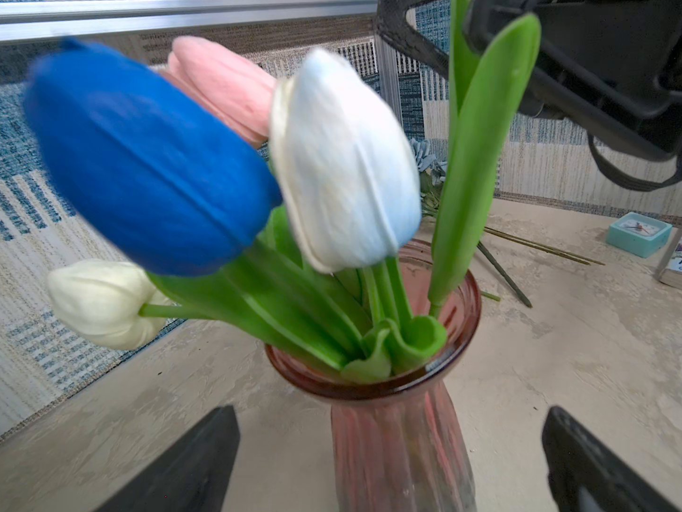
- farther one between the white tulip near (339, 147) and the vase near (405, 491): The vase
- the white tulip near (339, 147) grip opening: 27 mm
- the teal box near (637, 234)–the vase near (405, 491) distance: 501 mm
